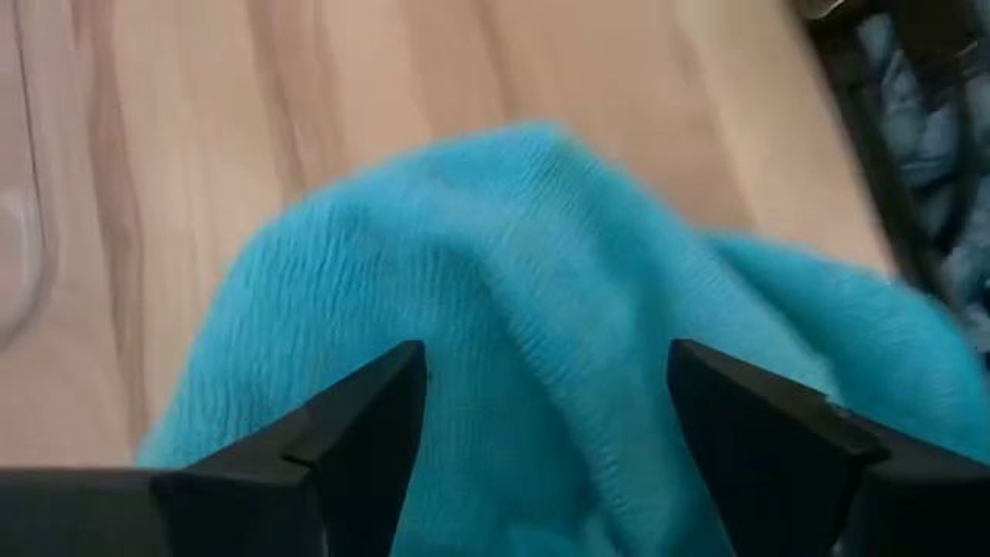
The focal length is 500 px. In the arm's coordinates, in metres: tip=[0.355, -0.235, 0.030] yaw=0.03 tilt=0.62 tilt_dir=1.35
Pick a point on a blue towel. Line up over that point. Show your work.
Blue towel: pixel (526, 294)
Where the gripper would land: (544, 371)
Offset right in the picture ≈ -0.004 m
Offset up in the picture ≈ 0.017 m
Picture right, in the arm's axes = (cos(yaw), sin(yaw)) = (cos(0.03), sin(0.03)) = (1.000, 0.030)
Picture up, in the arm's axes = (-sin(yaw), cos(yaw)) = (-0.030, 1.000)
Move = offset right · picture right + offset up · picture up = -0.004 · (1.000, 0.030) + 0.017 · (-0.030, 1.000) = (-0.005, 0.017) m
New position = tip + move = (0.355, -0.235) + (-0.005, 0.017) = (0.350, -0.218) m
Length of the move = √((-0.005)² + 0.017²) = 0.018 m
Lined up already (within 0.02 m)? 0.018 < 0.02, so yes
